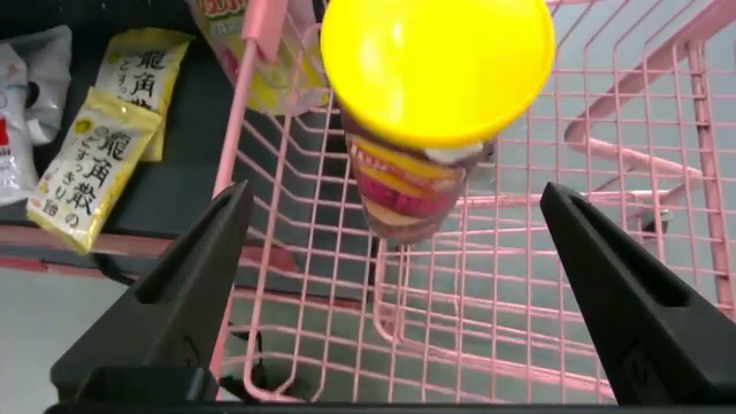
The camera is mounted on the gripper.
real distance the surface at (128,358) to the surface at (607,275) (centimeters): 9.8
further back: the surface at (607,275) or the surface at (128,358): surface at (607,275)
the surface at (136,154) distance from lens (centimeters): 46.8
